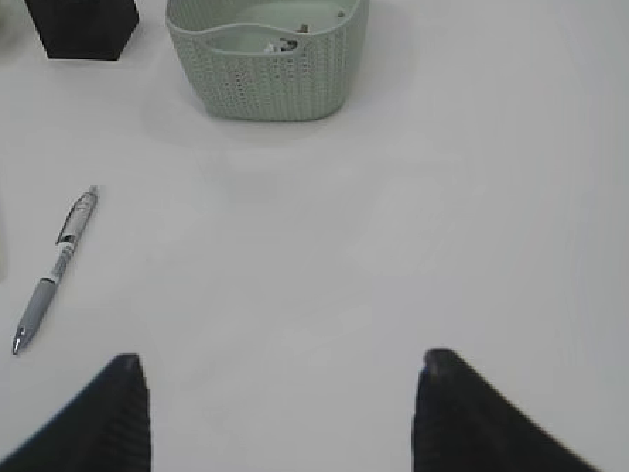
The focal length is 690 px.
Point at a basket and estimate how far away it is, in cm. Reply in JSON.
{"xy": [267, 13], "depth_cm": 68.5}
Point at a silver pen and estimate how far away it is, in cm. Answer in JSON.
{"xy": [72, 231], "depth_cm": 50.6}
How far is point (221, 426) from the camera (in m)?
0.40
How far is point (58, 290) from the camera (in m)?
0.48
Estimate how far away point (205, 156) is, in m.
0.56
